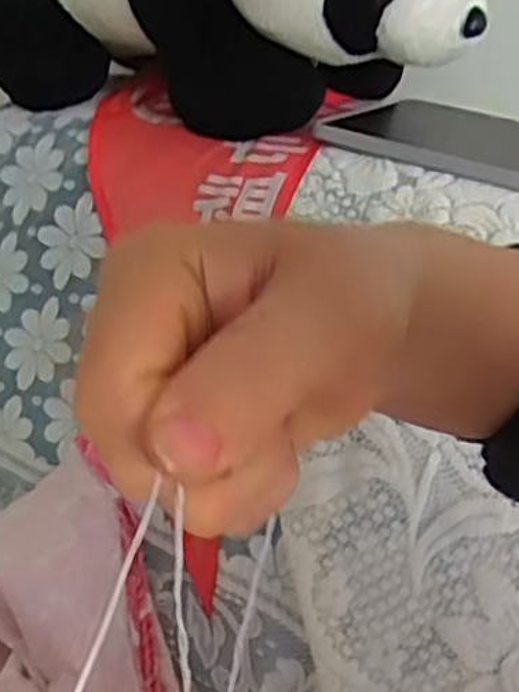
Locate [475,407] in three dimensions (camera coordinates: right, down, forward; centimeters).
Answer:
(7.4, 2.2, 28.9)

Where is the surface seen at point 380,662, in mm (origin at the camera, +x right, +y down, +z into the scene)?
(85, 223, 566)

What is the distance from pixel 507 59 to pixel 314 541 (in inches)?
16.07

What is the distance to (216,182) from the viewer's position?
71.6 centimetres

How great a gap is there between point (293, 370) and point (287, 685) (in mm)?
490

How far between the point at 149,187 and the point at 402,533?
0.365 meters

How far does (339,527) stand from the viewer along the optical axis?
59.3 centimetres

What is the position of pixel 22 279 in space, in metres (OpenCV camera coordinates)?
(-0.231, -0.062, 0.822)

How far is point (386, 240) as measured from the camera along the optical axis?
23.2cm

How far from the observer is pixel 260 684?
1.994 feet

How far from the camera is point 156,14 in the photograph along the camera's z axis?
0.802 m

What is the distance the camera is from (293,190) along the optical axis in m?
0.696

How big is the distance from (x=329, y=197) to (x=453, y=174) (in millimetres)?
92

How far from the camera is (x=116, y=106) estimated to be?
83.2cm

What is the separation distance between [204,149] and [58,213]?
0.171 metres

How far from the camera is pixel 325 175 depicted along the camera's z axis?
2.244ft

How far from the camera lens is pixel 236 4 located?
74.0 centimetres
